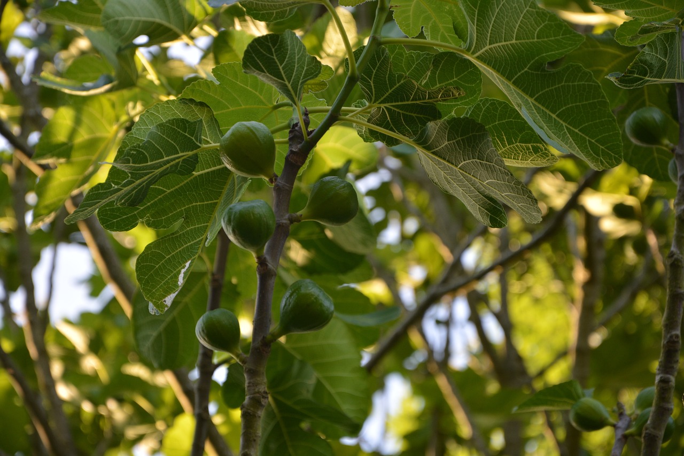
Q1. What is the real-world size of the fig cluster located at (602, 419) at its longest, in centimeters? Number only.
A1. 7.8

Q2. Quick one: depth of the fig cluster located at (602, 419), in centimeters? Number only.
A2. 72.8

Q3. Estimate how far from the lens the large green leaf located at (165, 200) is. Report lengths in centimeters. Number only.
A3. 64.1

